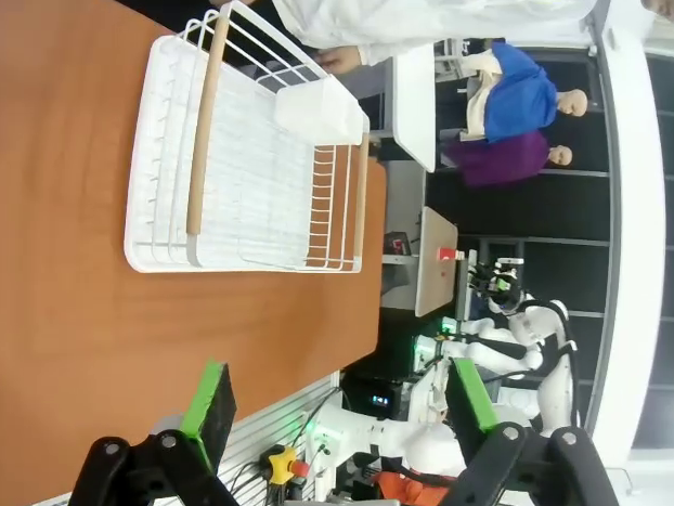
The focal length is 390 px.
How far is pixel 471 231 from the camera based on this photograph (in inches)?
191.90

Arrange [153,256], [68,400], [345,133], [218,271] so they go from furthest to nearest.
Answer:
1. [345,133]
2. [218,271]
3. [153,256]
4. [68,400]

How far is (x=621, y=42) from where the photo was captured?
11.840 ft

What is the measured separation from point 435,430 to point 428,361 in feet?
3.999

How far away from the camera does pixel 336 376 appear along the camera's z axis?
1.178 metres

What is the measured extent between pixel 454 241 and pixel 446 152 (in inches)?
27.78

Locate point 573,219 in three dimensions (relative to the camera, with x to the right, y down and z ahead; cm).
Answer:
(294.1, -43.1, 426.5)

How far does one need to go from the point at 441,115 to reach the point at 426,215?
91.4 centimetres

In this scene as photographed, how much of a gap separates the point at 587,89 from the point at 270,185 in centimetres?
518.3

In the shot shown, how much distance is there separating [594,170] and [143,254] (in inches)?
202.82

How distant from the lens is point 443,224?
243.5 centimetres

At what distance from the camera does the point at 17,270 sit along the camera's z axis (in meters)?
0.297

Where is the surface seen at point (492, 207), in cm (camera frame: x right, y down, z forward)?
(198.8, -58.8, 474.2)

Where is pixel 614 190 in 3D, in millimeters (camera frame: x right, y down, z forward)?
(3424, -794, 3954)

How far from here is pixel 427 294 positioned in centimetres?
217.2

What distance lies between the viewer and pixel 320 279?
0.879 metres

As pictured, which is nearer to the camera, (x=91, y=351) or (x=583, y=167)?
(x=91, y=351)

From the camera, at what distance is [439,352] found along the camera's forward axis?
2113 millimetres

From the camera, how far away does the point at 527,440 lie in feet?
0.354

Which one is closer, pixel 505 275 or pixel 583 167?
pixel 505 275

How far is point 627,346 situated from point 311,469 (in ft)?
14.578

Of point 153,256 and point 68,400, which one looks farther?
point 153,256

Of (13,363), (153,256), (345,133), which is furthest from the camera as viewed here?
(345,133)
